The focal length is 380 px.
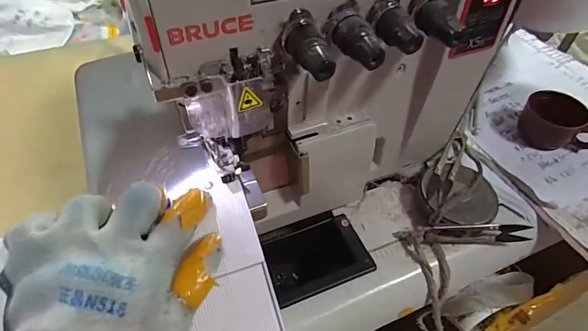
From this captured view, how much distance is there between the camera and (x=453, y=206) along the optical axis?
14.59 inches

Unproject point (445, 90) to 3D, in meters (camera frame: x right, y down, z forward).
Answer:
(0.152, -0.075, 0.384)

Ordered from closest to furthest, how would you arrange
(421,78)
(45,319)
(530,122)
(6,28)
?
1. (45,319)
2. (421,78)
3. (530,122)
4. (6,28)

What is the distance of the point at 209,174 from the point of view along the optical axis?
0.29 metres

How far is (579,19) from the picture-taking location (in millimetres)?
448

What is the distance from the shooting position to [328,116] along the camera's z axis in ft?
1.01

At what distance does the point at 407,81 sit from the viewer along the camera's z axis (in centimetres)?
33.0

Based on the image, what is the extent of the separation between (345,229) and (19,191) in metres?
0.34

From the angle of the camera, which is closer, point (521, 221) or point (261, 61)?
point (261, 61)

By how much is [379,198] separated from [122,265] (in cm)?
27.9

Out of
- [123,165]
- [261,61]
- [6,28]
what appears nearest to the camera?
[261,61]

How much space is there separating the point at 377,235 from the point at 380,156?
0.08 metres

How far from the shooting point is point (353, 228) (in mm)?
383

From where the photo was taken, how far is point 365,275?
0.35 metres

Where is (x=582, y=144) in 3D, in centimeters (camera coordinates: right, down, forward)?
(33.5, -2.4, 44.5)

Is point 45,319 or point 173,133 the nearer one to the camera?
point 45,319

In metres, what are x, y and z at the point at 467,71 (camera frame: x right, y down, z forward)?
(0.164, -0.089, 0.361)

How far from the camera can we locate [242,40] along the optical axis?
23.9 cm

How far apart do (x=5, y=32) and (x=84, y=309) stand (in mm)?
2267

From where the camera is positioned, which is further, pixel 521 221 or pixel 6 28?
pixel 6 28

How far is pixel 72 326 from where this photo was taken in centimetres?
17.3

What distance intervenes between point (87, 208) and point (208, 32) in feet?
0.39

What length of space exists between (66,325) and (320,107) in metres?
0.21
